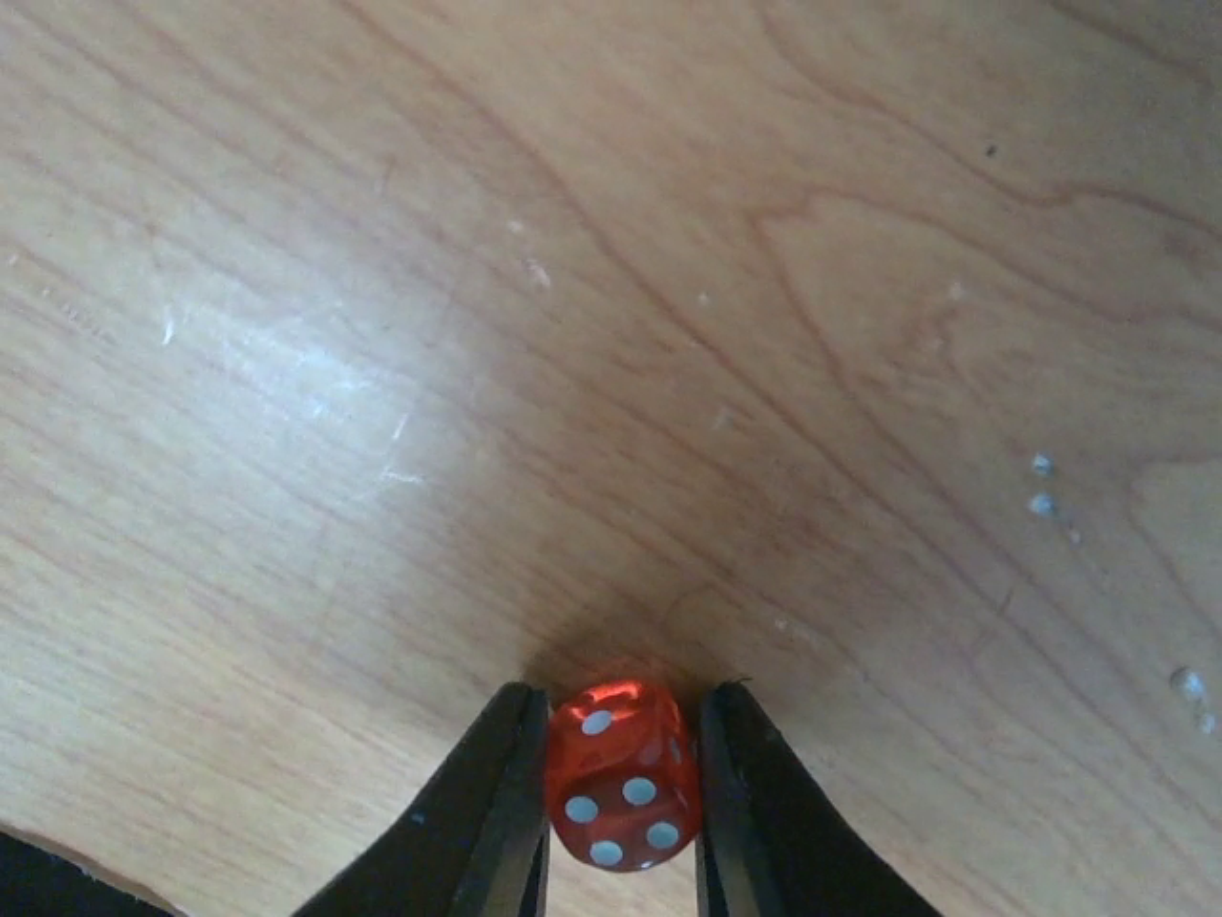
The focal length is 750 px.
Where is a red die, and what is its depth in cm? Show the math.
Pixel: (621, 782)
Opposite edges: (623, 681), (623, 870)
Size in pixels = 870 - 681 = 189 px
Physical size: about 2.2 cm
Depth = focal length * physical size / size in pixels = 750 * 2.2 / 189 = 8.7 cm
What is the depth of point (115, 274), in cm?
8.1
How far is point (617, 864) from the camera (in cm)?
8.7
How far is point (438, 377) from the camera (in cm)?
8.3
